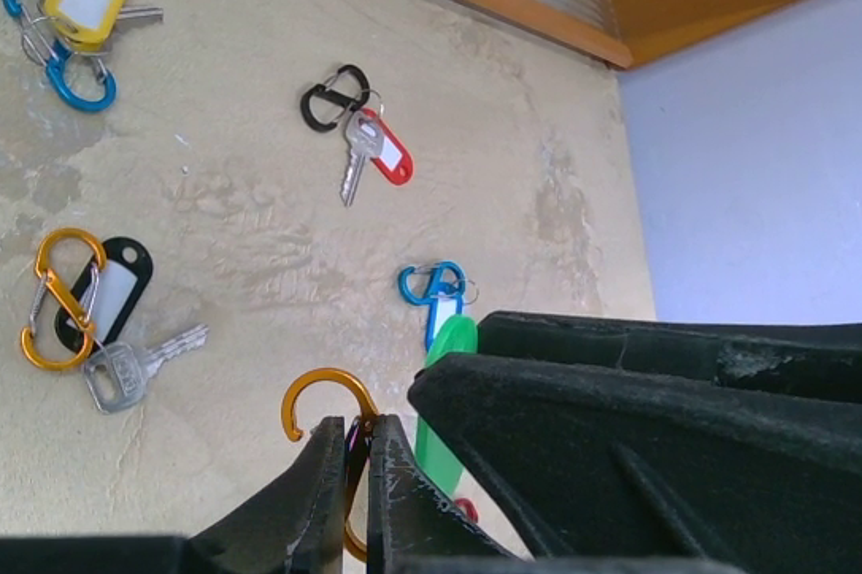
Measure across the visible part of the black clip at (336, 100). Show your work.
Real span ≈ 1.9 cm
Endpoints: (324, 83), (346, 113)
Apparent span = √((346 − 324)² + (113 − 83)²) = 37 px
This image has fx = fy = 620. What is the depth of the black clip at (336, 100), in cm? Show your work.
Depth = focal length × real span ÷ apparent span = 620 × 1.9 ÷ 37 = 31.8 cm
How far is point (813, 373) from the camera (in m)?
0.11
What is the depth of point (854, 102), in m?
0.48
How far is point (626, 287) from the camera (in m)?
0.54
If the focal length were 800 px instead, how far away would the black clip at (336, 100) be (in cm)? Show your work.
Depth = focal length × real span ÷ apparent span = 800 × 1.9 ÷ 37 = 41.1 cm
